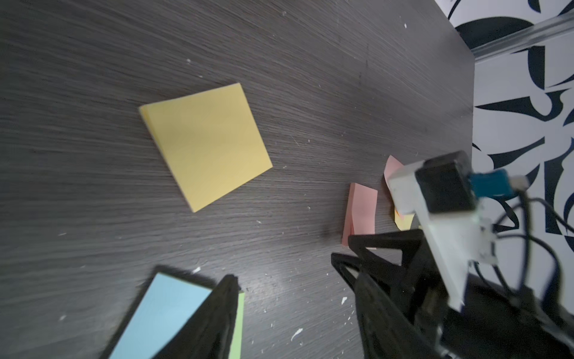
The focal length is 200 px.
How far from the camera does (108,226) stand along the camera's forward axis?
0.128 metres

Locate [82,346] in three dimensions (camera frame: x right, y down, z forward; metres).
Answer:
(-0.127, 0.098, 0.121)

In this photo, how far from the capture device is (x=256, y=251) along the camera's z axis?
0.185 m

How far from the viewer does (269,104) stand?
7.61 inches

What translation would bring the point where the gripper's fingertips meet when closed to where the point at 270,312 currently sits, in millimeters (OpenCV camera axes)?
(-21, 77, 100)

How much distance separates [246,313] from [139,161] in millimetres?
148

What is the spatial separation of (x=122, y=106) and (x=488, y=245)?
251 mm

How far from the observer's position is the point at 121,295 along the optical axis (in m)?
0.131

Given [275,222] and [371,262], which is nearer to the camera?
[371,262]

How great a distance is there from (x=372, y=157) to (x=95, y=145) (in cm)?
28.9

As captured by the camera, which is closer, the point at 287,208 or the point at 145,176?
the point at 145,176

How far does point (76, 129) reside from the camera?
0.120m

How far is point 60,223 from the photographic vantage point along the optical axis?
116 mm

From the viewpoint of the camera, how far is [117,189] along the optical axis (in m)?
0.131

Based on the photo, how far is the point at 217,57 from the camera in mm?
166

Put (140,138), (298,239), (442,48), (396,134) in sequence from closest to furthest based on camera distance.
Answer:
(140,138)
(298,239)
(396,134)
(442,48)

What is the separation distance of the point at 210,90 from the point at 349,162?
0.589 feet

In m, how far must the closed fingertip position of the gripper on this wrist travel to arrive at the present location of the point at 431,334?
0.094

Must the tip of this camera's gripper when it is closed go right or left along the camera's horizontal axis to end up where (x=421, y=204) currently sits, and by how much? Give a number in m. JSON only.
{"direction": "right", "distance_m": 0.083}

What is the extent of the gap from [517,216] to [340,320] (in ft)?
1.993

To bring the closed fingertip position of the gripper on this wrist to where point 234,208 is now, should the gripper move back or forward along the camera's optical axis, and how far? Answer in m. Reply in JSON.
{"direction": "forward", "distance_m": 0.079}

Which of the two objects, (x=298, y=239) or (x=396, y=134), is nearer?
(x=298, y=239)

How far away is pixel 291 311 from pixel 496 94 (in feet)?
2.566

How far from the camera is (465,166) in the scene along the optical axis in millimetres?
121

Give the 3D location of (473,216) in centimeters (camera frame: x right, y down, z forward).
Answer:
(10.5, 2.4, 11.6)

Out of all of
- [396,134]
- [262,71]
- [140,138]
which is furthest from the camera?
[396,134]

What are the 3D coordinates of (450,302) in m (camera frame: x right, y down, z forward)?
(0.101, 0.077, 0.128)
